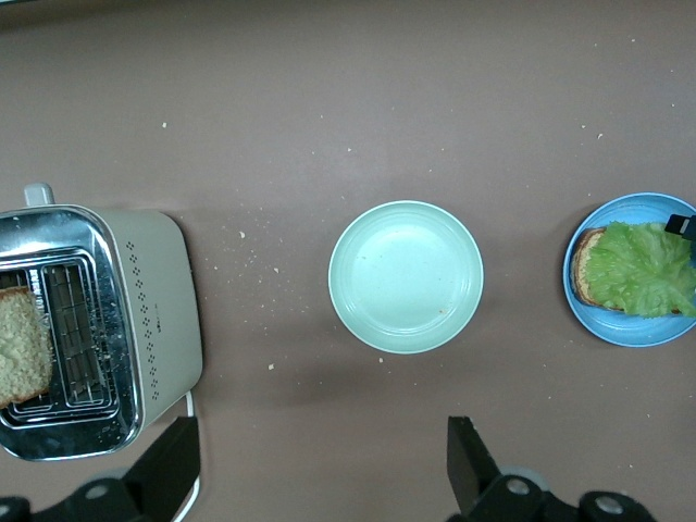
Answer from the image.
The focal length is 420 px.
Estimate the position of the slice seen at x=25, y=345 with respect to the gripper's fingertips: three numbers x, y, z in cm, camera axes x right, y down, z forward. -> (-30.3, 1.4, 23.7)
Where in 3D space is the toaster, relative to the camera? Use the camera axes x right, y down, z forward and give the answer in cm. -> (-23.3, 0.6, 39.5)
